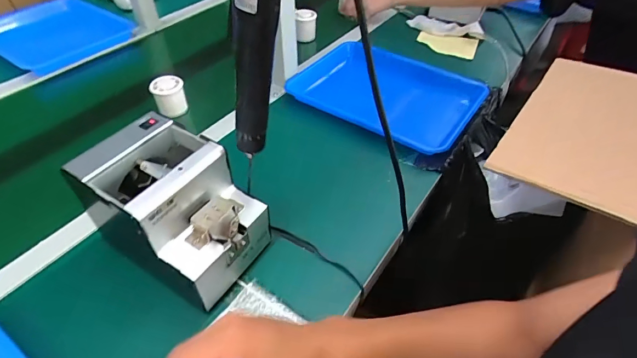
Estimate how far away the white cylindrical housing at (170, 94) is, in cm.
70.6
